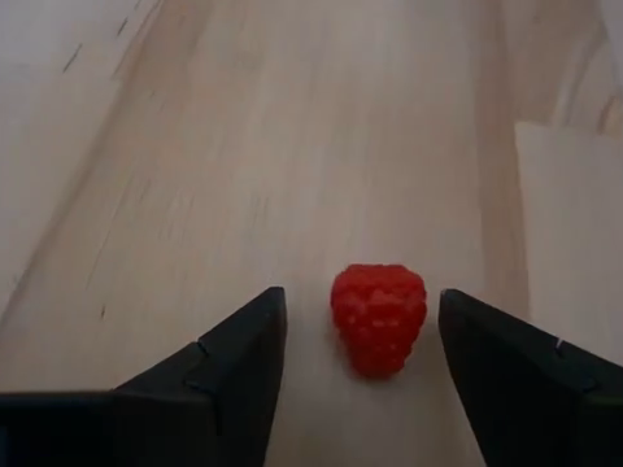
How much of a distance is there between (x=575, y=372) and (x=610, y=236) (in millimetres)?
94

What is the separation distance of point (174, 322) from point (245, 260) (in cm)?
2.5

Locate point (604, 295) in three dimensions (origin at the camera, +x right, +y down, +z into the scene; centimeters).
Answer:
(8.9, 1.9, 12.3)

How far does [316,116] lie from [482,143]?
0.06 metres

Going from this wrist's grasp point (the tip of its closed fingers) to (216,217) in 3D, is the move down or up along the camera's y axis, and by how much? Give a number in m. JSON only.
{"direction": "up", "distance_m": 0.025}

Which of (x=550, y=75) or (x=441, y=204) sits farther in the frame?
(x=550, y=75)

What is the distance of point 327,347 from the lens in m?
0.11

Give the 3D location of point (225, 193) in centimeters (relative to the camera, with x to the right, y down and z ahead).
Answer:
(-2.7, -1.2, 13.1)

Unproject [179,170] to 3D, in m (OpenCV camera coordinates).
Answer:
(-0.042, -0.020, 0.134)

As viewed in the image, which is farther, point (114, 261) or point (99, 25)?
point (99, 25)

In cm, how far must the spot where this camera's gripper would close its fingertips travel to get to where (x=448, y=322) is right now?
2.2

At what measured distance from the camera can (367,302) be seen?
9.9 cm

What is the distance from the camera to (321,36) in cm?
16.8

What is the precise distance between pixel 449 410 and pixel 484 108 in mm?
110

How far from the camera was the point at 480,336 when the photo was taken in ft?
0.27

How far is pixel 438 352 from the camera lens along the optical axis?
11.2 cm

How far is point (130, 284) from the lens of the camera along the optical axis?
4.56 inches

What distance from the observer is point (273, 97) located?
0.496 feet

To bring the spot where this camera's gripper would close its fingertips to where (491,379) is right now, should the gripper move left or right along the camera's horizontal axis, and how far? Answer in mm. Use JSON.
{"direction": "right", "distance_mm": 21}

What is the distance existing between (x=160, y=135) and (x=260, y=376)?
0.309 feet

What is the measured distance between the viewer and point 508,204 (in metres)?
0.14

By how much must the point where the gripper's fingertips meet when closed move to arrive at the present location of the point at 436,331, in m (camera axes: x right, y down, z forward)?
(0.021, 0.007, 0.006)

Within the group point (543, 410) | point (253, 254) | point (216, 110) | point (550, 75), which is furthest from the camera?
point (550, 75)

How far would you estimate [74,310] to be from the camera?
0.366ft

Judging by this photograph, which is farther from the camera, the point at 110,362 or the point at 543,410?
the point at 110,362

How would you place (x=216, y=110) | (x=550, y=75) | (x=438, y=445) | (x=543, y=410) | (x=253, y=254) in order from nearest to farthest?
1. (x=543, y=410)
2. (x=438, y=445)
3. (x=253, y=254)
4. (x=216, y=110)
5. (x=550, y=75)

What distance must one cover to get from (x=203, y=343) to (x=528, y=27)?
0.19 metres
